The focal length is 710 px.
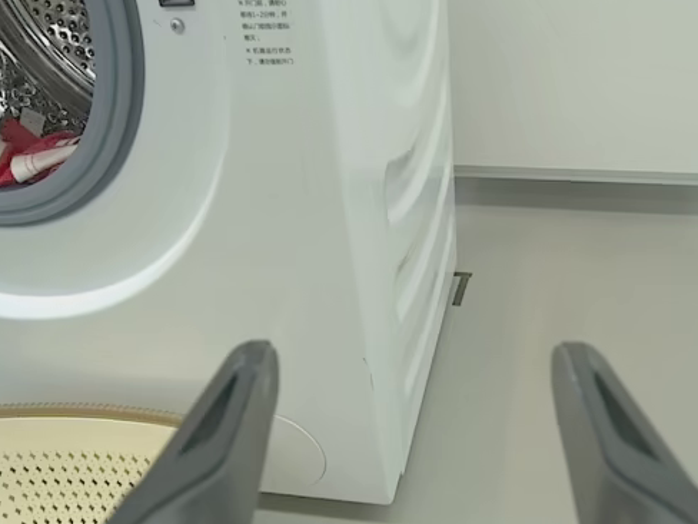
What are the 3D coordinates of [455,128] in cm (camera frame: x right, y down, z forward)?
(15.8, -19.7, 104.3)

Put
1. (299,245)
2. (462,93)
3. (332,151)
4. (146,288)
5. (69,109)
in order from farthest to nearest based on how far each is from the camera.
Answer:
1. (462,93)
2. (69,109)
3. (146,288)
4. (299,245)
5. (332,151)

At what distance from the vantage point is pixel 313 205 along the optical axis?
1.483 feet

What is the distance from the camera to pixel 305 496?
0.62m

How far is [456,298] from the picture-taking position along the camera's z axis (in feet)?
2.95

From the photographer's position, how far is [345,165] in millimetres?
435

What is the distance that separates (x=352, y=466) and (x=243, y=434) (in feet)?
1.70

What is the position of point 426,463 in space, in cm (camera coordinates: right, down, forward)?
(7.6, 19.5, 67.2)

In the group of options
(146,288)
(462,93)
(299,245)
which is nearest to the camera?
(299,245)

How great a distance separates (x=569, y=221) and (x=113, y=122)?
0.74 meters

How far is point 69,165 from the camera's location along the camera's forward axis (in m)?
0.50

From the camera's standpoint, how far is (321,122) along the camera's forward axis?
1.378 feet

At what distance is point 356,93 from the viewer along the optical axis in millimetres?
448

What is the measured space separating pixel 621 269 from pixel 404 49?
0.51 meters

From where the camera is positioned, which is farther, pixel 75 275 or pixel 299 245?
pixel 75 275

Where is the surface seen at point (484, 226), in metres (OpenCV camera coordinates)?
(0.202, -0.052, 1.043)

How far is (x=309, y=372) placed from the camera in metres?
0.53

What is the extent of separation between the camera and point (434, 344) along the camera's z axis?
2.585 feet

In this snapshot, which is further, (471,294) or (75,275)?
(471,294)

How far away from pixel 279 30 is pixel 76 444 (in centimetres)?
39.8

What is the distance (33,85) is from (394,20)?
1.589 feet

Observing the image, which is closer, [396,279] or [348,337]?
[348,337]

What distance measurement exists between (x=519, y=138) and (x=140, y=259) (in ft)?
2.18
